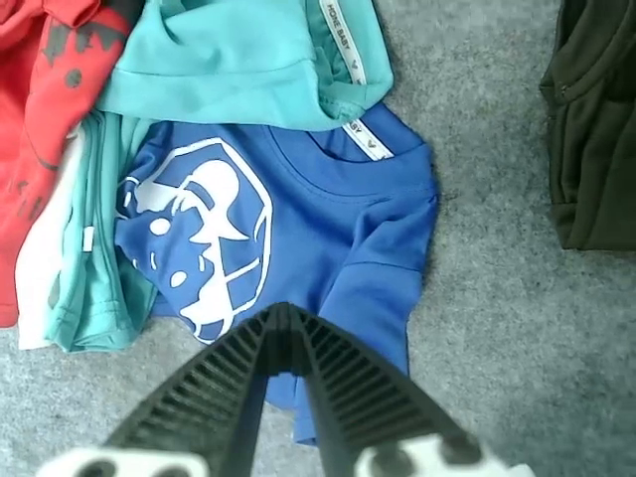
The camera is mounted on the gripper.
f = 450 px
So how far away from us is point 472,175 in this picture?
Maybe 9.9 inches.

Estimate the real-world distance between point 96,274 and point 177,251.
They're about 1.8 inches apart.

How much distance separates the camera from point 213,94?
I'd estimate 10.2 inches.

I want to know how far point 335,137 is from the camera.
Roughly 10.5 inches.

